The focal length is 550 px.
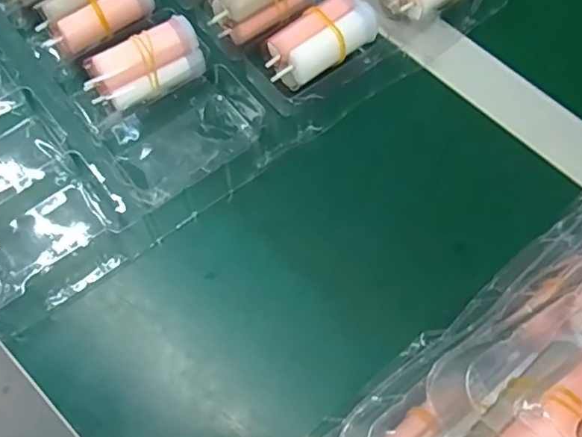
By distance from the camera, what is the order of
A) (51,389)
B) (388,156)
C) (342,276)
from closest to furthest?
(51,389)
(342,276)
(388,156)

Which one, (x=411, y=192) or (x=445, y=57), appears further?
(x=445, y=57)

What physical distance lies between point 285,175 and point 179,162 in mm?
62

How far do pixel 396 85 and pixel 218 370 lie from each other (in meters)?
0.204

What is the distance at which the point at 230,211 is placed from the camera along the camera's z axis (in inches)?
12.15

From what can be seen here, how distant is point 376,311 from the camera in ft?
0.966

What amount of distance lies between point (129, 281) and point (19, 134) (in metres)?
0.111

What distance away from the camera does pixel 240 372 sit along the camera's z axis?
276mm

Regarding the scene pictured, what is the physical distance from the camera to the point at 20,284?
273 millimetres

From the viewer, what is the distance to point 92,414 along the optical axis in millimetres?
263

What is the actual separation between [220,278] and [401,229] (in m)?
0.104

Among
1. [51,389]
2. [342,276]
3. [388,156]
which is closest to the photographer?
[51,389]

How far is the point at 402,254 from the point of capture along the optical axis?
1.006 ft

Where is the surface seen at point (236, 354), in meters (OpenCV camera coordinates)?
(-0.028, 0.070, 0.279)

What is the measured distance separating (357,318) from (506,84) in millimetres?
179

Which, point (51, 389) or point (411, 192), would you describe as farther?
point (411, 192)

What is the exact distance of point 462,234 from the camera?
0.313 metres

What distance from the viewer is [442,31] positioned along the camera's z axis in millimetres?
372

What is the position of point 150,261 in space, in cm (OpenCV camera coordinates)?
(-7.6, 2.3, 29.2)

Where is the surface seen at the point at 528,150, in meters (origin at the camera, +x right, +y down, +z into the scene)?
(0.137, -0.039, 0.337)

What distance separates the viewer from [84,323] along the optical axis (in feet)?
0.901

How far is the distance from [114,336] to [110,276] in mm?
32

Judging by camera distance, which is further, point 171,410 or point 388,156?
point 388,156
